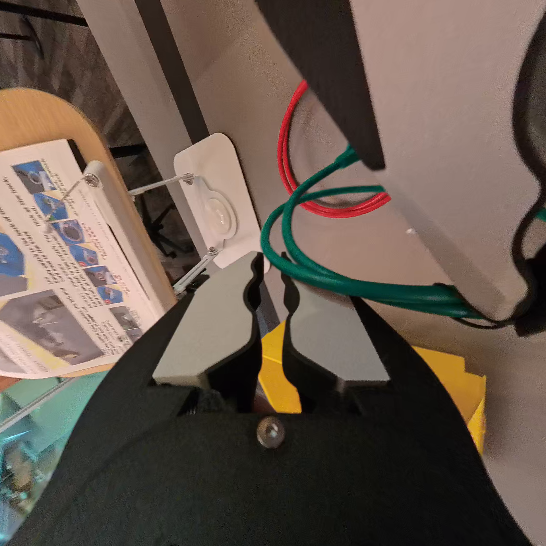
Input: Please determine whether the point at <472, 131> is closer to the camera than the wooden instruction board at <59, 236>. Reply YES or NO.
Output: YES
